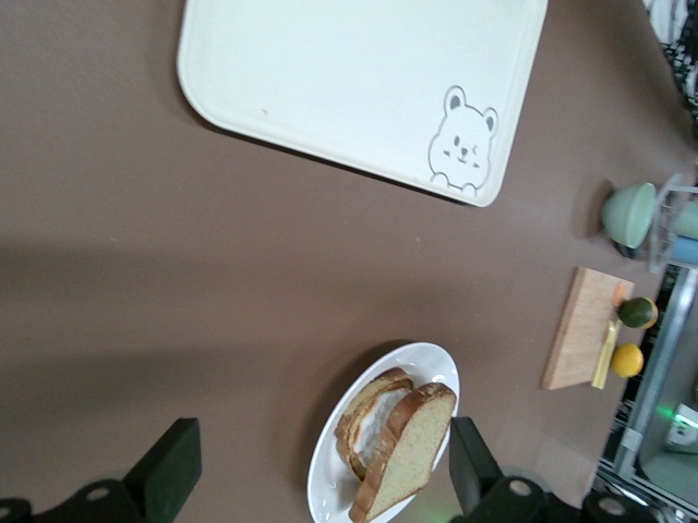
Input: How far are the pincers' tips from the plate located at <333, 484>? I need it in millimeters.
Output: 321 mm
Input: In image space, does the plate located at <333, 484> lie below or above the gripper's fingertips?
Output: below
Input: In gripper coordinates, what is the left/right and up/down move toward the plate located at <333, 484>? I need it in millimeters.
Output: 10 mm to the left / 189 mm down
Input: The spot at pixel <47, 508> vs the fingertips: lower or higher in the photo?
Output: lower
